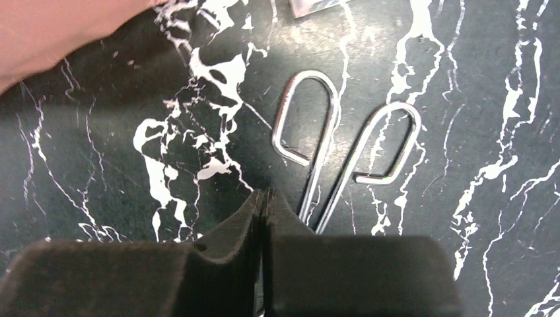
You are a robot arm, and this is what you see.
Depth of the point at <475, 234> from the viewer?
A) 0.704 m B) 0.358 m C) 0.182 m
C)
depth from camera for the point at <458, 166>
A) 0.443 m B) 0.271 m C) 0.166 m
C)
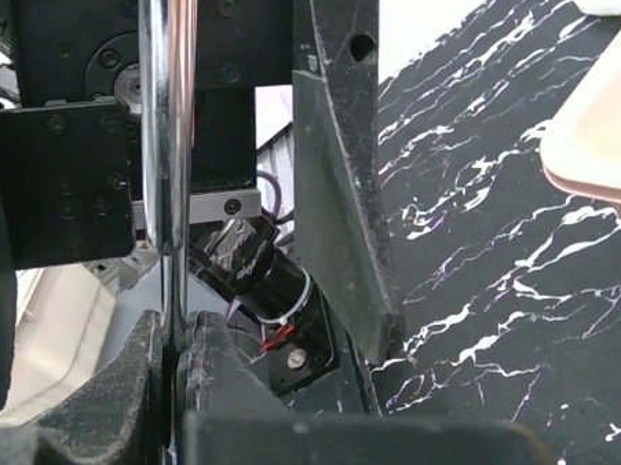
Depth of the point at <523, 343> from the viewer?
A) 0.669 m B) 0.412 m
B)
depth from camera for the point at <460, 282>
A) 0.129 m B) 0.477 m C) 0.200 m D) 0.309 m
B)
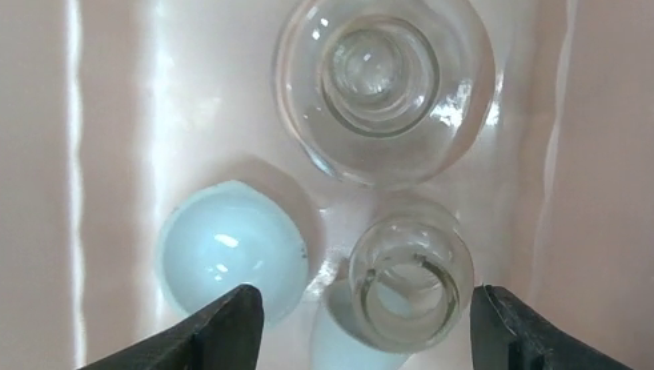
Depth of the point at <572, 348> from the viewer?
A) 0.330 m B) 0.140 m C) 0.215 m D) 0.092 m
D)
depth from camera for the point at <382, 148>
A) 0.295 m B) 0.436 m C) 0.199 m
C)
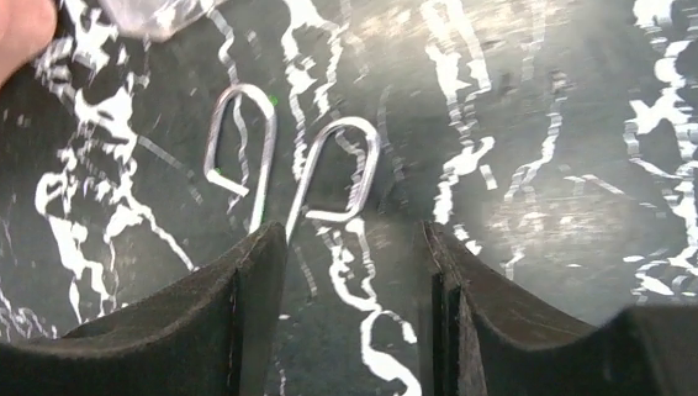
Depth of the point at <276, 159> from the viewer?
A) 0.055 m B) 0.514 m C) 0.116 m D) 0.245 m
D)
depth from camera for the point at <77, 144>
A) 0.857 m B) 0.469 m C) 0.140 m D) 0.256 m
D)
